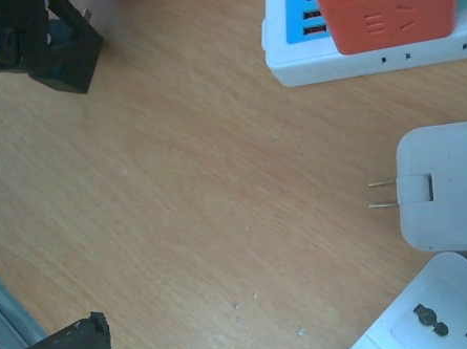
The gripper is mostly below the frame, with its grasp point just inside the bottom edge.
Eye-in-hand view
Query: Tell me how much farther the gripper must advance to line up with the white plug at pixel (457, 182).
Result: 11.6 centimetres
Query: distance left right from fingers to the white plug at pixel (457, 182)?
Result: right by 8.0 centimetres
